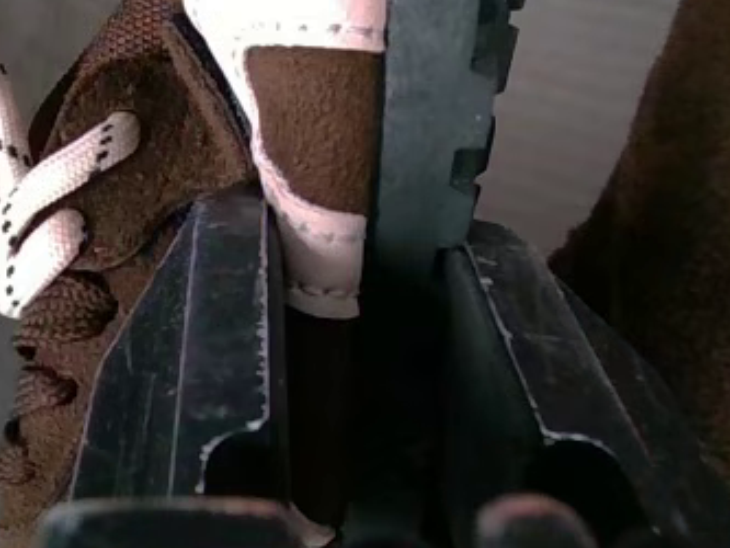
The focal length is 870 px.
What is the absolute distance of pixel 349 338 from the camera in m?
0.086

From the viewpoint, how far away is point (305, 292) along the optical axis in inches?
3.32

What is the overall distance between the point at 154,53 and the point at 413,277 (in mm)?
41

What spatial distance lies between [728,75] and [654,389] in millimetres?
44

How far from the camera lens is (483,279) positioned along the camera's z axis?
0.267 ft

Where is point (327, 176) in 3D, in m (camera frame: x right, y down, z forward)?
(-0.003, -0.009, 0.079)

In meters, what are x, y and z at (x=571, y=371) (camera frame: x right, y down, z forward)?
(0.017, 0.008, 0.073)

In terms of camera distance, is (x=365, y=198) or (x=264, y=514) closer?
(x=264, y=514)

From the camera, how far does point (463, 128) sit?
7.9 centimetres

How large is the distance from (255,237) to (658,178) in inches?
2.04

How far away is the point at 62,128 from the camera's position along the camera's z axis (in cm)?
10.2

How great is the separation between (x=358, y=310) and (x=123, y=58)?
0.043 metres

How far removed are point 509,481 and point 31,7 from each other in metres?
0.084

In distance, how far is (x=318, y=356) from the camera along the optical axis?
0.284ft

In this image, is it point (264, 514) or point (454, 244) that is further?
point (454, 244)

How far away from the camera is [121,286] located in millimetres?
103

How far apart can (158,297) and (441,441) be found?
0.034 metres

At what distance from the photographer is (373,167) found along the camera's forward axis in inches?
3.13

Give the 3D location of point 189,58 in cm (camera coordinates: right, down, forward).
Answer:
(-1.9, -2.3, 9.0)

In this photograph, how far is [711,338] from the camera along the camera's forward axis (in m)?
0.096

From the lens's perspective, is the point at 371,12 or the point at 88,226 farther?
the point at 88,226
